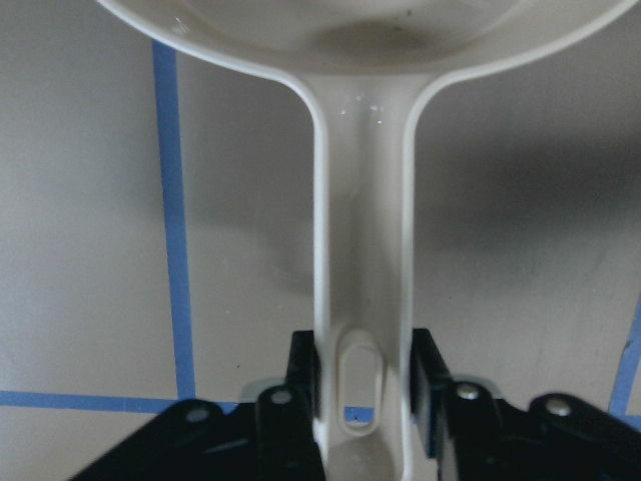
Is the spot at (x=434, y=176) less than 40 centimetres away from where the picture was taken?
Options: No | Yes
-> Yes
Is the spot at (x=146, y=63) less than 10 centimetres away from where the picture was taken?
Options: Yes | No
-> No
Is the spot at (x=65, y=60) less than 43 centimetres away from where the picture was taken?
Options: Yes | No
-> Yes
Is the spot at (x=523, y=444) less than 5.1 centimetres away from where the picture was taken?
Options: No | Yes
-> No
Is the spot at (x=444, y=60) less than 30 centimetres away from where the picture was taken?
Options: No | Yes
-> Yes
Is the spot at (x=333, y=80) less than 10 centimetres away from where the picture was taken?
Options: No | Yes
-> No
